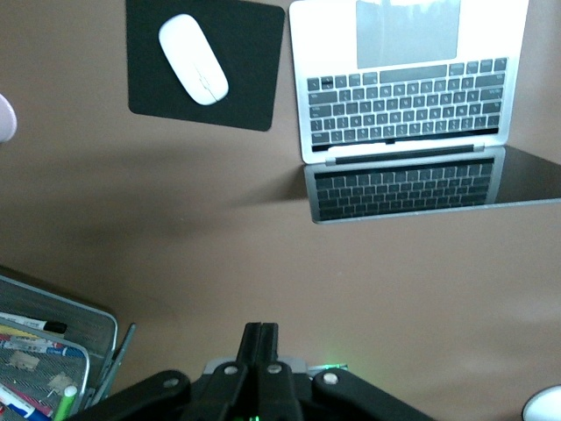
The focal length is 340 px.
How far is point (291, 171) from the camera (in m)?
0.52
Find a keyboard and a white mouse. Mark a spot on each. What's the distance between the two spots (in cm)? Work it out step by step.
Keyboard: pixel (415, 103), depth ≈ 47.7 cm
White mouse: pixel (184, 43), depth ≈ 43.3 cm
Offset in the image plane ≈ 32.0 cm
Depth offset = 47.7 − 43.3 = 4.4 cm
Total distance = √(offset in the image plane² + depth offset²) = √(32.0² + 4.4²) = 32.3 cm
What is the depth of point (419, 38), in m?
0.45
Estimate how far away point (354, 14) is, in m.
0.43
